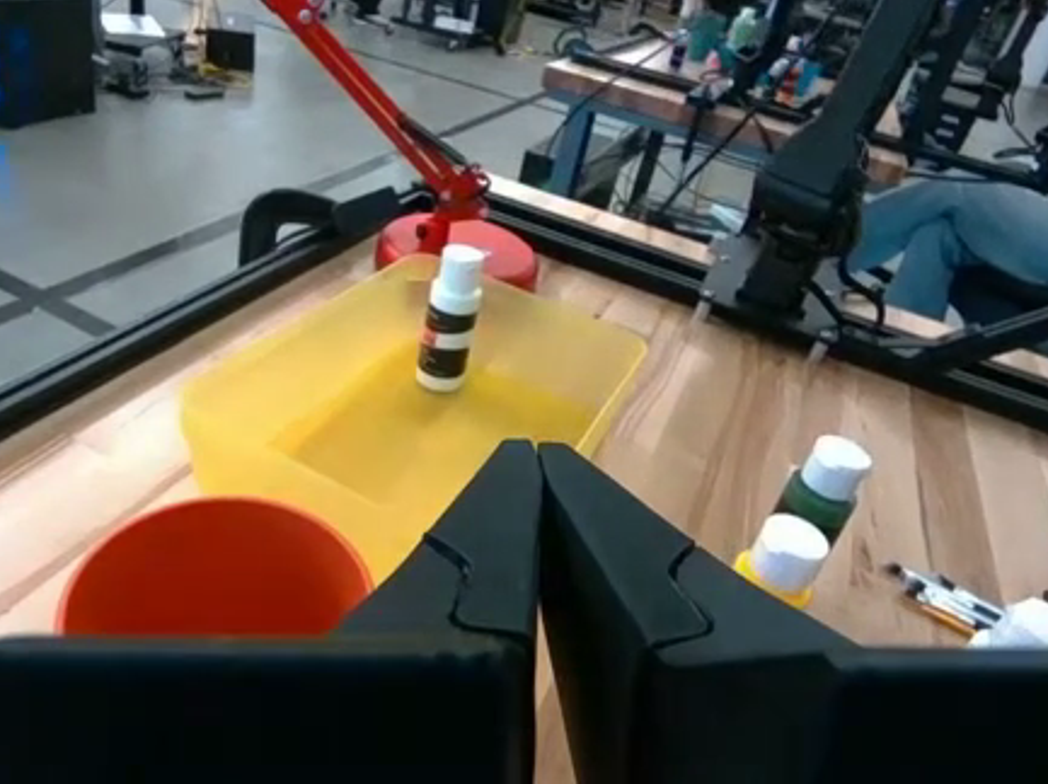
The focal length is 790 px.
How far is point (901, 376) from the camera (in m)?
0.694
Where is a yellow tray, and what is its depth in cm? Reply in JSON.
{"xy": [318, 431], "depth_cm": 48.9}
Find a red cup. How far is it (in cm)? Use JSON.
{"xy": [226, 567], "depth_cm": 26.5}
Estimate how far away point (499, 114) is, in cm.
425.3
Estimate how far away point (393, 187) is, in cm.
74.1
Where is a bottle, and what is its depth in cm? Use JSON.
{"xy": [458, 284], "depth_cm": 50.2}
